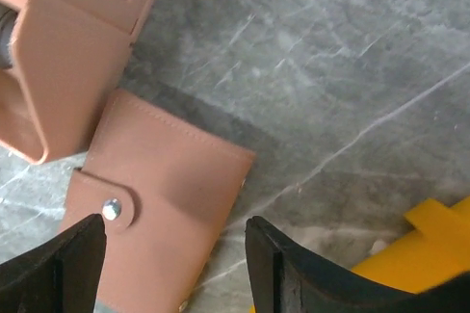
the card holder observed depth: 0.179 m
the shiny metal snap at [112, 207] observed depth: 0.181 m
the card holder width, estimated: 0.078 m
